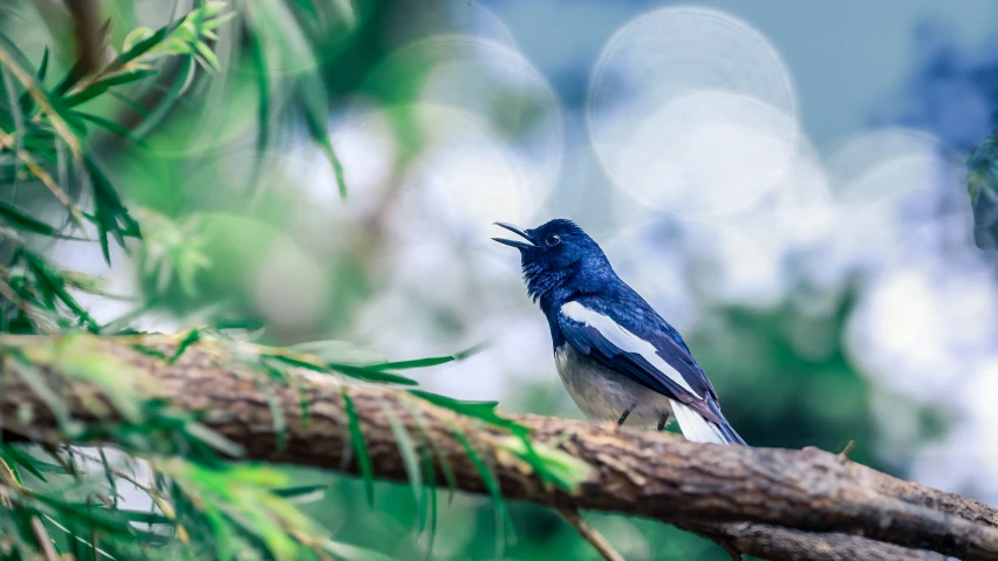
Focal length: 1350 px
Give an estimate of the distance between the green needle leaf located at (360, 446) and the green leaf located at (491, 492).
5.9 cm
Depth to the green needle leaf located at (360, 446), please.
56.5 cm
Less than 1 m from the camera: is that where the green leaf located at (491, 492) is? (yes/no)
Yes
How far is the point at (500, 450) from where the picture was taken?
58.2 cm
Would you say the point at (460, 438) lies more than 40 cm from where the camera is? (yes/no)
Yes
